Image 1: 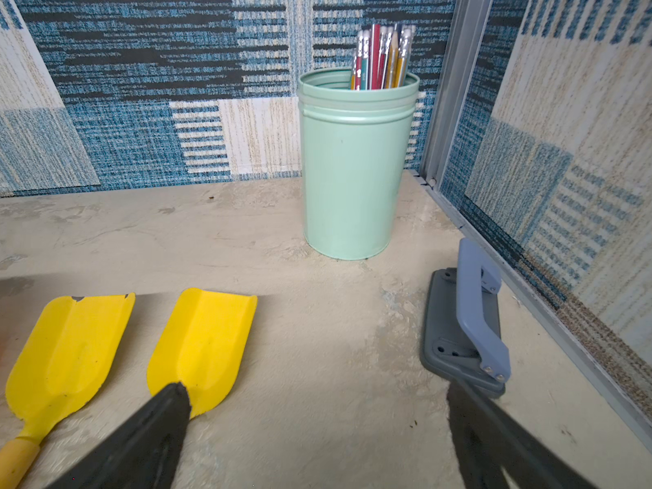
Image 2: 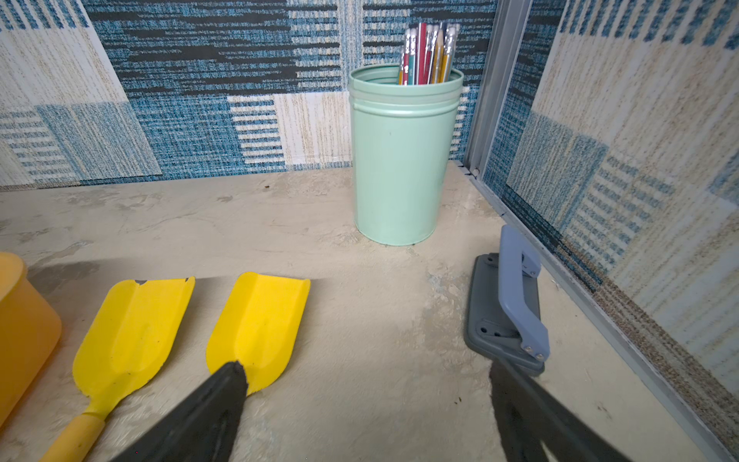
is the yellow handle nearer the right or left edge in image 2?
left
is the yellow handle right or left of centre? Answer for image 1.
left
